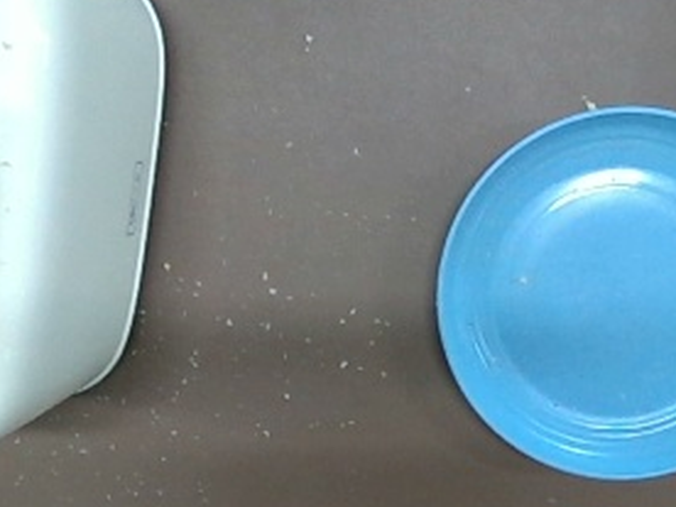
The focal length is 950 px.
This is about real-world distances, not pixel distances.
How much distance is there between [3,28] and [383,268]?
238 millimetres

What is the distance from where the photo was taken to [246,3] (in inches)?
20.23

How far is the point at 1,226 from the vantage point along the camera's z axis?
36.6 centimetres

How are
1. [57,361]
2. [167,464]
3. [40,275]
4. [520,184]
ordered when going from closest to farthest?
[40,275], [57,361], [520,184], [167,464]

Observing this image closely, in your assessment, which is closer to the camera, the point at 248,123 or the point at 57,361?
the point at 57,361

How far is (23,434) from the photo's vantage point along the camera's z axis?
0.544 m

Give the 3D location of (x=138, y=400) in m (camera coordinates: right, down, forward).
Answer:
(-0.111, 0.083, 0.538)

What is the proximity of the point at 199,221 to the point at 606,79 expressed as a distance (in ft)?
0.765

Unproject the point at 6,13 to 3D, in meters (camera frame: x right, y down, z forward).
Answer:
(-0.122, -0.088, 0.360)

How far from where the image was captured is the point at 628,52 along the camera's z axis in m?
0.504

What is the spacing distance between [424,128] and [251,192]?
0.101 m

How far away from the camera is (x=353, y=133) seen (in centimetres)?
51.7

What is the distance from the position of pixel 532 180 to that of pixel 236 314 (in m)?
0.178

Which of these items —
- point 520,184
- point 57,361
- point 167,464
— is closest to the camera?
point 57,361

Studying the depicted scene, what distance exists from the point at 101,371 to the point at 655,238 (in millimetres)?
303

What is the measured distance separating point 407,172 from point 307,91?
0.069 meters

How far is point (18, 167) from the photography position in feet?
1.197

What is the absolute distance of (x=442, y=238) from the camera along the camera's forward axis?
1.703 feet

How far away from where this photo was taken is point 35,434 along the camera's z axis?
1.782 ft

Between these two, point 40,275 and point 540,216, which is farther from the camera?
point 540,216

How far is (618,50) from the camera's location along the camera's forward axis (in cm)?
50.4

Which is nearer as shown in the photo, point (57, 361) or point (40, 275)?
point (40, 275)

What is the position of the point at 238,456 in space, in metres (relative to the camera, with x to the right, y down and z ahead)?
(-0.055, 0.115, 0.537)
